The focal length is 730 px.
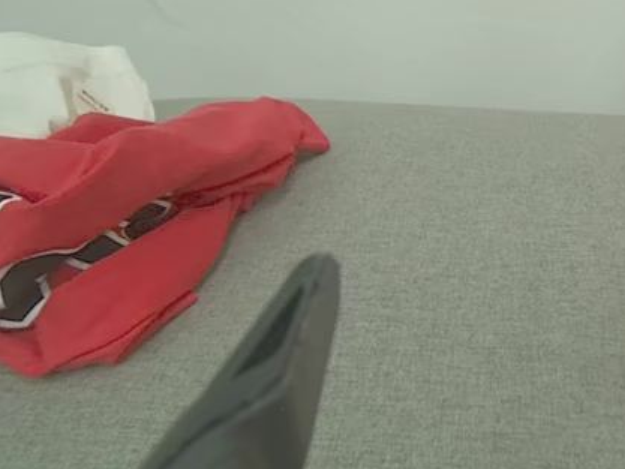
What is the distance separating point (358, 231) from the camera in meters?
0.333

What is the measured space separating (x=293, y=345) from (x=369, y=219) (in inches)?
9.91

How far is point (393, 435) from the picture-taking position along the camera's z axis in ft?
0.767

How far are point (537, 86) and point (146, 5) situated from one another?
0.342m

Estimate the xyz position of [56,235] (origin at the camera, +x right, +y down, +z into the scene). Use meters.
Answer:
(-0.084, 0.001, 0.272)

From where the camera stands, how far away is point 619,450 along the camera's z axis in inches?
8.37

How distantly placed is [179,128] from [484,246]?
136mm

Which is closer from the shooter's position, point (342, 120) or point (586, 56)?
point (342, 120)

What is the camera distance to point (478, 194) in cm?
35.1

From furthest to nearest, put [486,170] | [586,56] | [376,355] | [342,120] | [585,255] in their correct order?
[586,56]
[342,120]
[486,170]
[585,255]
[376,355]

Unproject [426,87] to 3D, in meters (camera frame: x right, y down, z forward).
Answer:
(0.102, -0.130, 0.636)

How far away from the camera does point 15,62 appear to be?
379 mm

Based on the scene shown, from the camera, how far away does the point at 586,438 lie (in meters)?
0.219

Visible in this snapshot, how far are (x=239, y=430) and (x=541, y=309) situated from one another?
0.212 meters

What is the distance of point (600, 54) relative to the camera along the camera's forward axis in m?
0.583

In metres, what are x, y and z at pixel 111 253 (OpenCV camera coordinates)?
(-0.072, 0.007, 0.294)

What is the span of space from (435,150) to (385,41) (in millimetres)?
254

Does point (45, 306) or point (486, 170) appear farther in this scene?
point (486, 170)

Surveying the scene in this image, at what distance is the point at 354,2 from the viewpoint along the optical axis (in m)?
0.618

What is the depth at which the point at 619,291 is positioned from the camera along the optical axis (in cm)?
27.3

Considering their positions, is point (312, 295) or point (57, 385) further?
point (57, 385)

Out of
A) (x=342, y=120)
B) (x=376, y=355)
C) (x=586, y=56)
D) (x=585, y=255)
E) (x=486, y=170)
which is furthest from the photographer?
(x=586, y=56)

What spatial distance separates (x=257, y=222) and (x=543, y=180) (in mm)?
144
